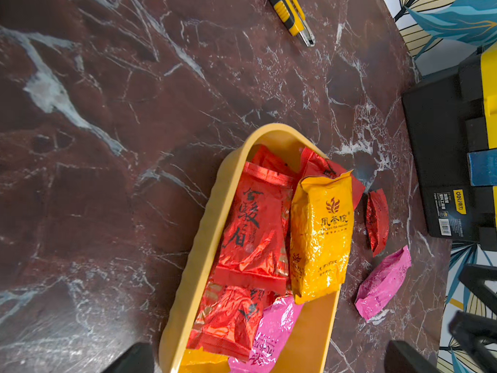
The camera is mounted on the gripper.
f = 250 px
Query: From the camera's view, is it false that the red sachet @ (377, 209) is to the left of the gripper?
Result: Yes.
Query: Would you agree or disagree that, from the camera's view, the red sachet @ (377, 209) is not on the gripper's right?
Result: Disagree.
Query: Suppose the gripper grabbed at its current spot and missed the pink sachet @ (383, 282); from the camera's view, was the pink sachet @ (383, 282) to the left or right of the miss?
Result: Right.
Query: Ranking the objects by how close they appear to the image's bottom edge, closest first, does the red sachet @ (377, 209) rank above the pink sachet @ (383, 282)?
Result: No.
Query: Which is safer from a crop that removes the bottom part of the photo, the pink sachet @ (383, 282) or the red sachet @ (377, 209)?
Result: The red sachet.
